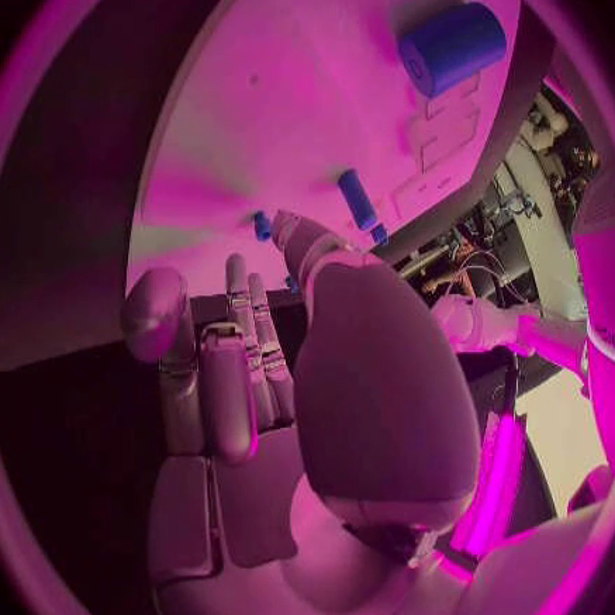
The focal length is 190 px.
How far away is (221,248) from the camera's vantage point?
0.163m

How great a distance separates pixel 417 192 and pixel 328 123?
187 millimetres

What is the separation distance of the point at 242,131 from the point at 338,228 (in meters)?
0.168

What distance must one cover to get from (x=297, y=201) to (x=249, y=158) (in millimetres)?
62

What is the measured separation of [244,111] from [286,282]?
0.245 meters

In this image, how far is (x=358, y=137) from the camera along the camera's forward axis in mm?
117

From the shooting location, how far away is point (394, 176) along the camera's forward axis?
0.586ft

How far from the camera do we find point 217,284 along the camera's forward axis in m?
0.221

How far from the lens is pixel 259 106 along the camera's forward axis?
73 millimetres

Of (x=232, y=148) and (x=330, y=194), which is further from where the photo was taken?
(x=330, y=194)

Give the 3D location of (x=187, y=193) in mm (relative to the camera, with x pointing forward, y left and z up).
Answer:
(91, 70, 54)

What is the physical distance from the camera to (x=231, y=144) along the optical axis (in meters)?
0.083

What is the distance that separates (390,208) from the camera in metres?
0.242

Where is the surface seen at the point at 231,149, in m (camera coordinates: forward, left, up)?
(0.086, 0.042, 0.069)

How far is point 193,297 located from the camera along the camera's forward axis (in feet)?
0.690

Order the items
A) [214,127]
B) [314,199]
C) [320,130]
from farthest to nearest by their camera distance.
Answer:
1. [314,199]
2. [320,130]
3. [214,127]

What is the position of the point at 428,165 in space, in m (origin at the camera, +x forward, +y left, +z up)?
(0.144, -0.118, 0.112)

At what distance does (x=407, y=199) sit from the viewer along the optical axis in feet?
0.748

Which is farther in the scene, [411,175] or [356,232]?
[356,232]

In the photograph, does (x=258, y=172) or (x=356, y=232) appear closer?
(x=258, y=172)

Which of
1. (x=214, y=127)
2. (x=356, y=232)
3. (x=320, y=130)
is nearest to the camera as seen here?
(x=214, y=127)

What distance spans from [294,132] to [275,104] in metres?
0.022

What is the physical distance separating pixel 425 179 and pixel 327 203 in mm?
139
